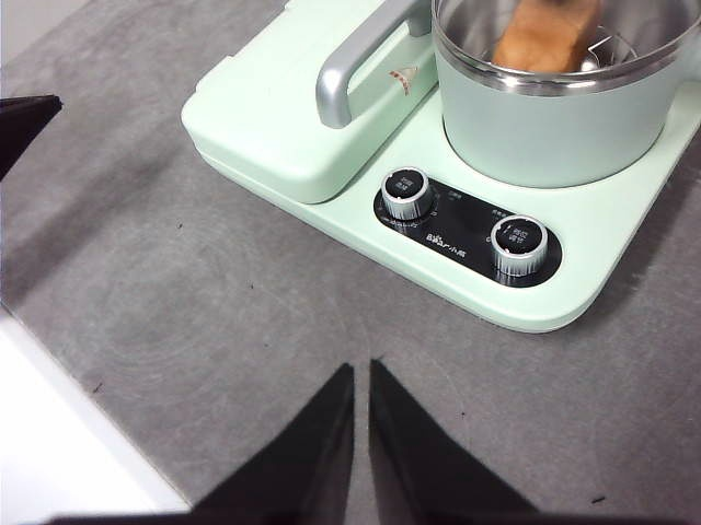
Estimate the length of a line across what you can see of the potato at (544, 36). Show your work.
Real size ≈ 5.4 cm
Edges: (501, 36), (589, 36)
Apparent size = 589 − 501 = 88 px
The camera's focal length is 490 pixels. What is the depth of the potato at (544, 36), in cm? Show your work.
Distance from the camera = focal length × real size ÷ apparent size = 490 × 5.4 ÷ 88 = 30.1 cm
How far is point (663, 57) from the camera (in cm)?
25.9
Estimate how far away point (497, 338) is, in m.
0.345
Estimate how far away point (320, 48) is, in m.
0.418
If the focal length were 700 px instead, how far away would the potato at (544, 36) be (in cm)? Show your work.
Distance from the camera = focal length × real size ÷ apparent size = 700 × 5.4 ÷ 88 = 43.0 cm
